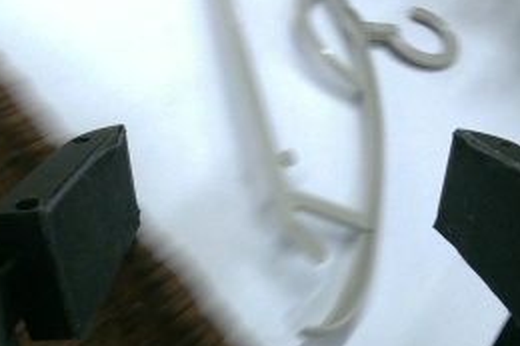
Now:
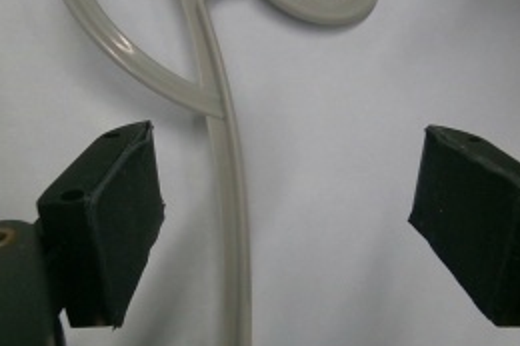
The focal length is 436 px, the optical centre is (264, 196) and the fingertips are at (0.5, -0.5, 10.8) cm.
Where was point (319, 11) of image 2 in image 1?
[424, 58]
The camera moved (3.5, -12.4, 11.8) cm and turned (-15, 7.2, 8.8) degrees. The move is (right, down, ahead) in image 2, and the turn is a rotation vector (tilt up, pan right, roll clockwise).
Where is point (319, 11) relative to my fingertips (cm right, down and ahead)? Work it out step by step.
Match in image 1: (424, 58)
Lens distortion: small
With the camera's turn undone = (424, 58) rotated by (15, -7.2, -8.8) degrees = (347, -96)
Disparity in y = -96 − 11 = -107 px
Pixels from centre = -96 − 196 = -292 px
Depth = (focal length × move down − pixels from centre × move ahead) / disparity = (436 × (-12.4) − (-292) × 11.8) / (-107) = (-5406.4 − (-3445.6)) / (-107) = -1960.8 / (-107) = 18.3 cm
Right of the camera = (x − centre x) × depth / focal length = (319 − 264) × 18.3 / 436 = 2.3 cm
Down from the camera = (y − centre y) × depth / focal length = (11 − 196) × 18.3 / 436 = -7.8 cm
From the fingertips = (right, down, depth) − fingertips = (2.3, -7.8, 18.3) − (0.5, -0.5, 10.8) = (1.8, -7.3, 7.5) cm
Between the fingers? no
